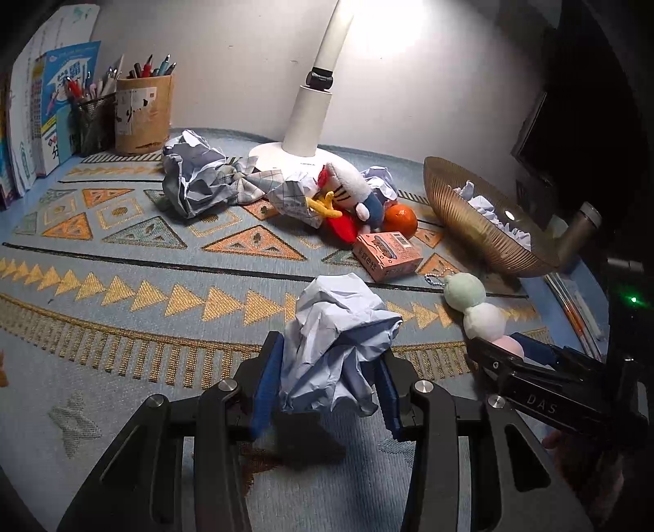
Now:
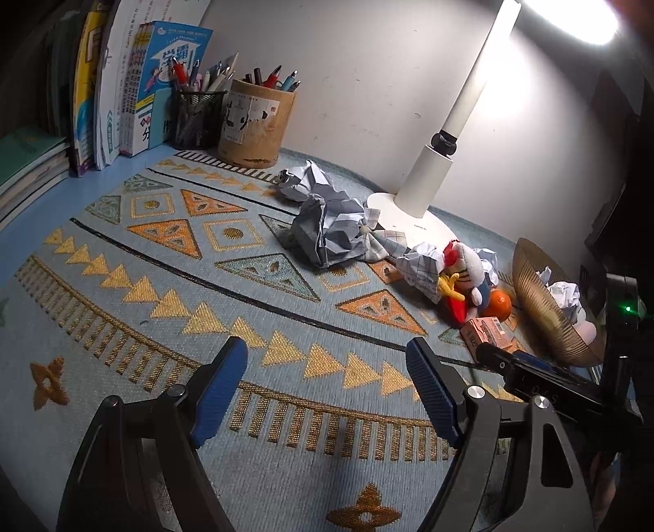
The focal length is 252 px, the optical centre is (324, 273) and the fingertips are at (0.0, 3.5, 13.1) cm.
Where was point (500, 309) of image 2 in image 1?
[400, 223]
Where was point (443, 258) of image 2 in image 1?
[315, 181]
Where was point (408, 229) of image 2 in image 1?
[290, 167]
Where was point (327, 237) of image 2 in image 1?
[189, 189]
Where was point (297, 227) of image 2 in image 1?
[165, 189]
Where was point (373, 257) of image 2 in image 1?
[247, 198]
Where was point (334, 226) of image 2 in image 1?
[196, 178]
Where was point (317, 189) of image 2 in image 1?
[175, 150]
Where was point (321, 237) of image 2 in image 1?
[183, 190]
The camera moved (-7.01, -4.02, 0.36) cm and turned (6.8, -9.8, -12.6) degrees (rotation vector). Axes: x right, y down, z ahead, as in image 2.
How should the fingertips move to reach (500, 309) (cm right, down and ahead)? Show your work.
Same point in image 1: (400, 223)
Lens distortion: too large to triangulate
Depth by eye: about 22.7 cm
Right of the camera: about 19.6 cm
Down from the camera: about 4.1 cm
Offset = (right, down, depth) - fingertips = (19.6, 4.1, 22.7) - (0.0, 3.5, 13.1) = (19.6, 0.6, 9.6) cm
Between the fingers? no
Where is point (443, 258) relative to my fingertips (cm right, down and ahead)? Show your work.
Same point in image 1: (315, 181)
Lens distortion: too large to triangulate
Depth by eye: about 22.7 cm
Right of the camera: about 11.7 cm
Down from the camera: about -1.5 cm
Offset = (right, down, depth) - fingertips = (11.7, -1.5, 22.7) - (0.0, 3.5, 13.1) = (11.7, -5.0, 9.6) cm
Between the fingers? no
